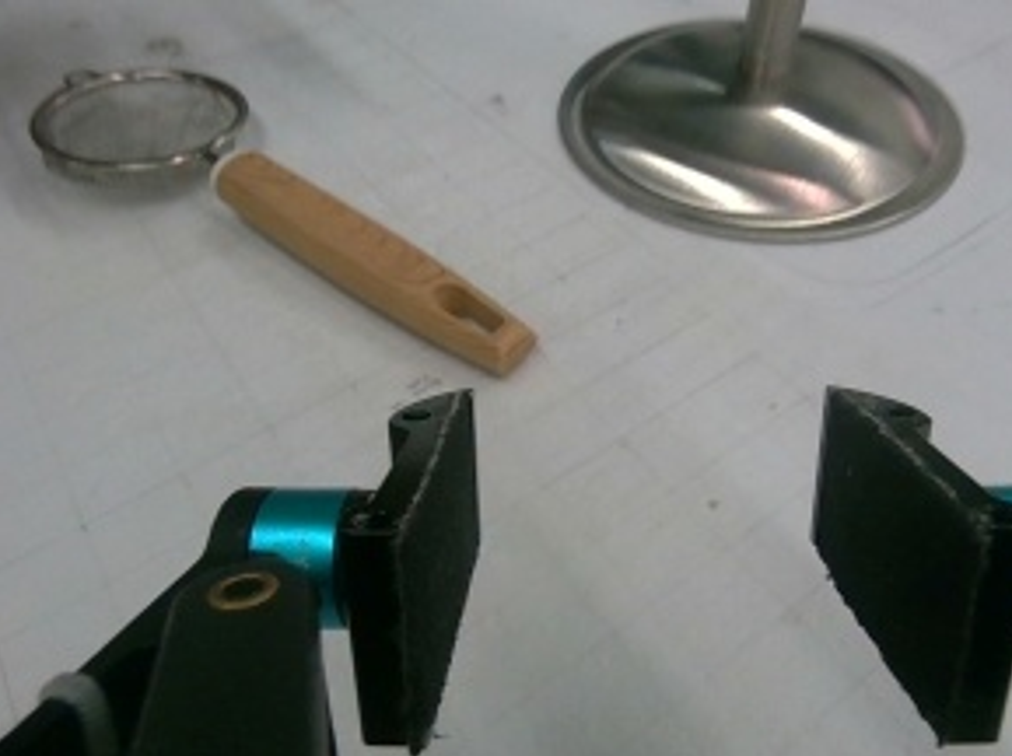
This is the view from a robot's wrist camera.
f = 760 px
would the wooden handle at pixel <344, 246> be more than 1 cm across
Yep
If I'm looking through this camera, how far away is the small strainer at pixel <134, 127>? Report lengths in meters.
Around 0.293 m
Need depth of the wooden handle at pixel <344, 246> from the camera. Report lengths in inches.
Around 8.7 in
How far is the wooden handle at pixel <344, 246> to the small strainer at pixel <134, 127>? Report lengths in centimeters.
Around 14.0 cm
